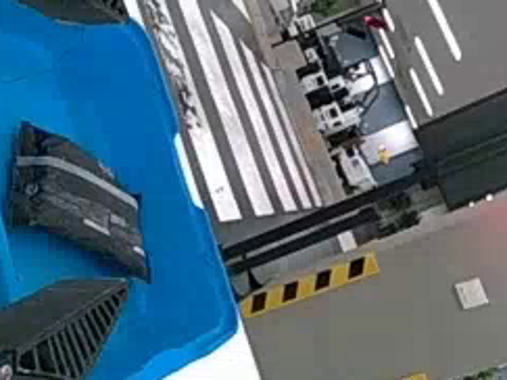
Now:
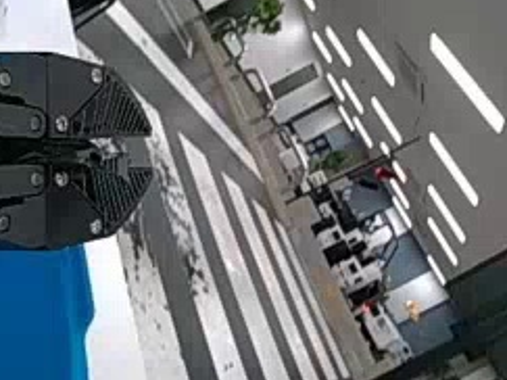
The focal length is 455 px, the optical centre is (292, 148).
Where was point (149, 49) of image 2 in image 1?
out of view
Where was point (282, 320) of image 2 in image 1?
[266, 154]
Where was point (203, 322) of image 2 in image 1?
[198, 152]
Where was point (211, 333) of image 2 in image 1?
[205, 162]
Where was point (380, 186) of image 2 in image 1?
[368, 35]
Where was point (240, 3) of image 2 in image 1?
out of view
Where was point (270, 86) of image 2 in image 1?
out of view
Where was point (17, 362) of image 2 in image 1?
[138, 151]
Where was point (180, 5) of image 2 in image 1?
out of view
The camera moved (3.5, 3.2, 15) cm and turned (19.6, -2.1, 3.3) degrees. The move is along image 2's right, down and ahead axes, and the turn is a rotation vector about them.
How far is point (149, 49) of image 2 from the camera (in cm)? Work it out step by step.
In image 1: out of view, so can't triangulate
Estimated depth: about 456.4 cm
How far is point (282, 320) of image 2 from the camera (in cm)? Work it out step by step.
In image 1: (266, 154)
Lens distortion: small
With the camera's turn undone = (266, 154) rotated by (-19.6, 2.1, -3.3) degrees = (287, 318)
Disparity in x = 287 - 282 = 5 px, too small to triangulate
Estimated depth: about 399.7 cm
